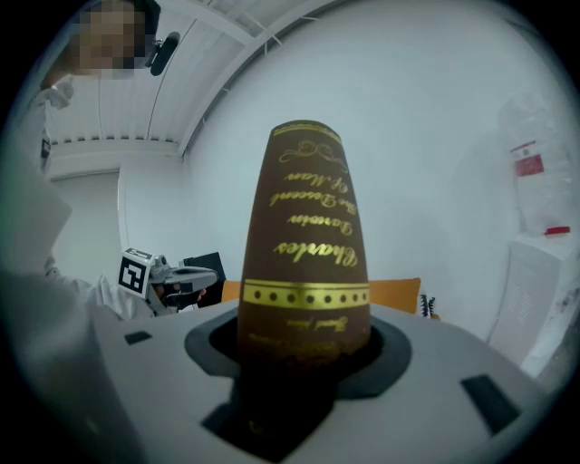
Work out how far the point at [417, 198] is from the camera's viewpoint.
[1] 0.26 m [2] 0.43 m [3] 0.15 m
[2]
Work out how far the point at [214, 220] is from the camera's viewpoint.
[1] 0.15 m [2] 0.30 m [3] 0.63 m [4] 1.31 m
[4]
Work out how far the point at [231, 289] is from the camera's viewpoint.
[1] 0.74 m [2] 1.46 m [3] 1.04 m
[3]
